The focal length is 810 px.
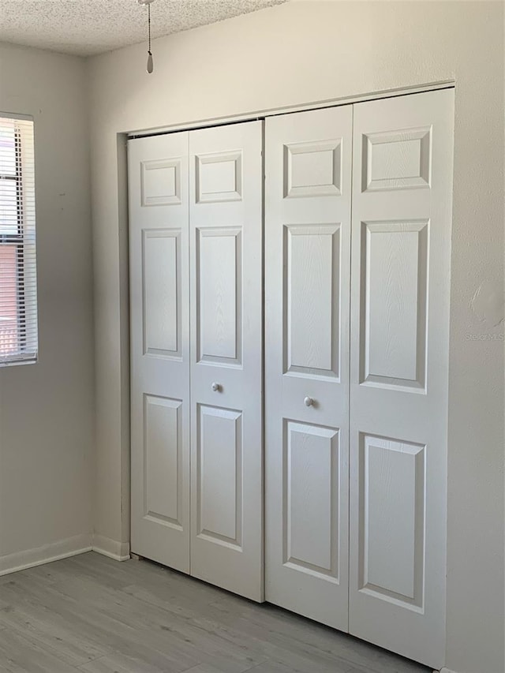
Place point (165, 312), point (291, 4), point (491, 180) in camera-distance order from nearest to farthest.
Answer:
point (491, 180) < point (291, 4) < point (165, 312)

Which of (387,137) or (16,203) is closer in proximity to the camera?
(387,137)

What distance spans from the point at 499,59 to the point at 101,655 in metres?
2.47

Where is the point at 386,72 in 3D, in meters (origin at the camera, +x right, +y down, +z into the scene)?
(0.46, -0.90, 2.75)

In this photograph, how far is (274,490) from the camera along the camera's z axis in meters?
3.28

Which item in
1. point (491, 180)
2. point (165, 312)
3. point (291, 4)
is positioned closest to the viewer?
point (491, 180)

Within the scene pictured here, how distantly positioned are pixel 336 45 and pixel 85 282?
172 centimetres

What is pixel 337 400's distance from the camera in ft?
9.97

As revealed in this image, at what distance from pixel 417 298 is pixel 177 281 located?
48.6 inches

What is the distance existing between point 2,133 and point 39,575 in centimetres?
202

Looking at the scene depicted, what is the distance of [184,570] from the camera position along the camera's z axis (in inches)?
145

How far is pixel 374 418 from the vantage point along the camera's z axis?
9.62ft

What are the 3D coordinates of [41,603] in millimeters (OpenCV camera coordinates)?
(-896, 1132, 3428)

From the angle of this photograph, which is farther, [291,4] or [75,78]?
[75,78]

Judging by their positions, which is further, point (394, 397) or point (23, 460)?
point (23, 460)

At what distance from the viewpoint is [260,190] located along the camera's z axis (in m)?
3.22

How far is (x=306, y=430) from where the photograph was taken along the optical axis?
315cm

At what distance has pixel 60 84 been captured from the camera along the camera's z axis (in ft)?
12.5

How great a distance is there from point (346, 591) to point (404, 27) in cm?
204

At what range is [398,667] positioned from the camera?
2.87 metres

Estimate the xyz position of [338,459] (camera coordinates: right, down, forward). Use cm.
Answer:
(32, 47, 306)

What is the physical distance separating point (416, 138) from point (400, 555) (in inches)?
57.5

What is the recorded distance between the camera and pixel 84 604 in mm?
3412
